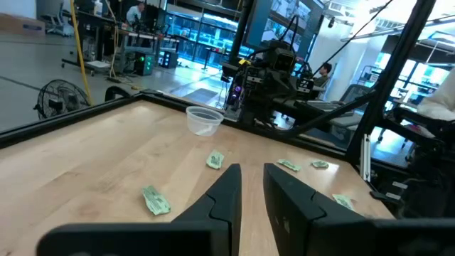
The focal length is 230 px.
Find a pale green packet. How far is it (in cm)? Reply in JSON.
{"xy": [157, 203], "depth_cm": 34.4}
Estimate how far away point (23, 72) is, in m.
3.099
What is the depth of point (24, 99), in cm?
245.7
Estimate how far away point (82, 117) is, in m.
0.527
